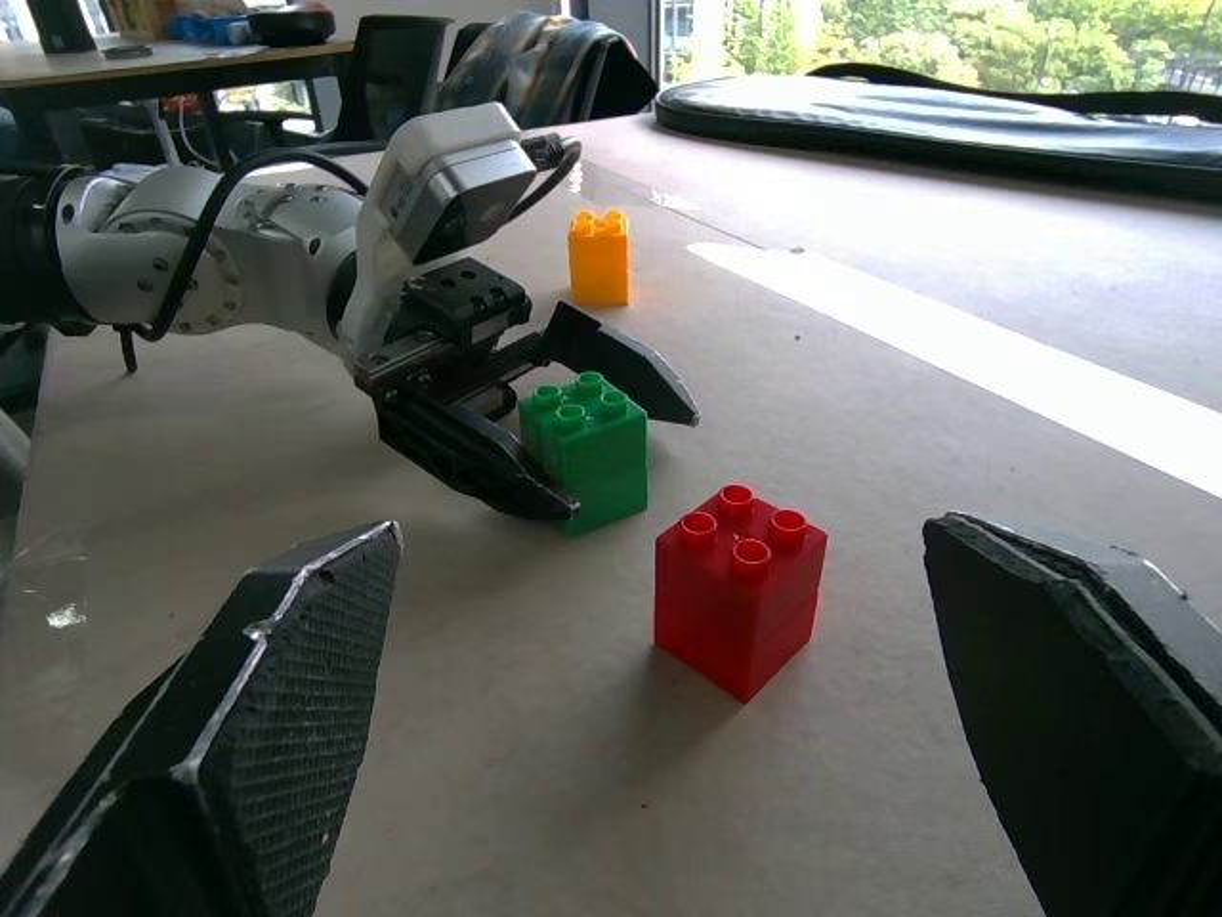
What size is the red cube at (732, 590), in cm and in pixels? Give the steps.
True span ≈ 5.0 cm
Edge pixels: (684, 662), (788, 508)
Apparent span = √((788 - 684)² + (662 - 508)²) = 186 px
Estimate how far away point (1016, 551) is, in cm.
8.1
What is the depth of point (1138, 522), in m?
0.239
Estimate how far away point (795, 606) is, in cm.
19.1
